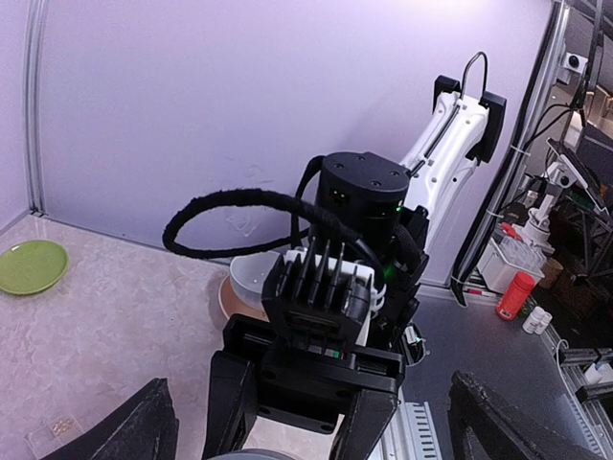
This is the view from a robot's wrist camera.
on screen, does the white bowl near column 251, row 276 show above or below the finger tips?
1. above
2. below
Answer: 1.
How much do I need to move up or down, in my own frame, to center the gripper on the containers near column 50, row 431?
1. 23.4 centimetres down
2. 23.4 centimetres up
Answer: 1.
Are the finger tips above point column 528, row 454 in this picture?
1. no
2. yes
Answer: 2.
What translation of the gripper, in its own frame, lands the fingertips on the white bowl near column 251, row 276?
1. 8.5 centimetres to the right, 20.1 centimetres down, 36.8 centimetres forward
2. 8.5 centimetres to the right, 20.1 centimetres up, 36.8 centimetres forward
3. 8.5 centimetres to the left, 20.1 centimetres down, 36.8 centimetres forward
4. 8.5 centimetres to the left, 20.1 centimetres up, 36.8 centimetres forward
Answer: 3.
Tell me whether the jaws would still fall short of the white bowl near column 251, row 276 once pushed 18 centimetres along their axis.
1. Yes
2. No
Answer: 1.
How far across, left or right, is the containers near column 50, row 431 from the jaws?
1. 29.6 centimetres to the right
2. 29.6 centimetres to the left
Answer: 2.
